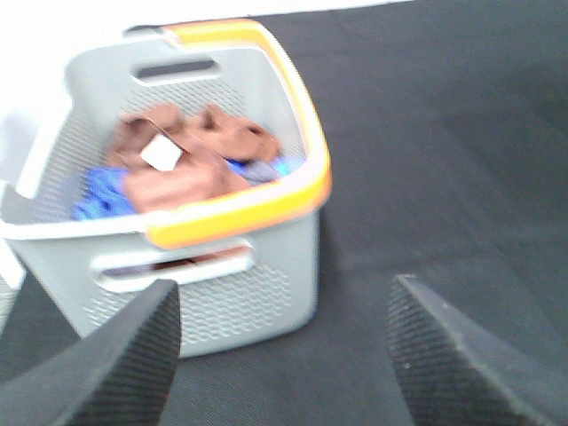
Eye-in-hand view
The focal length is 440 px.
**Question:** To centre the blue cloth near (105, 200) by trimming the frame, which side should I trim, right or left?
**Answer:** Right

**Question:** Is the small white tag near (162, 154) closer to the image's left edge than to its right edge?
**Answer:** Yes

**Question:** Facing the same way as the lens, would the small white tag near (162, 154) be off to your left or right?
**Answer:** Left

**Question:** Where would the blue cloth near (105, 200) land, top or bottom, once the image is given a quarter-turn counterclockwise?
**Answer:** Bottom

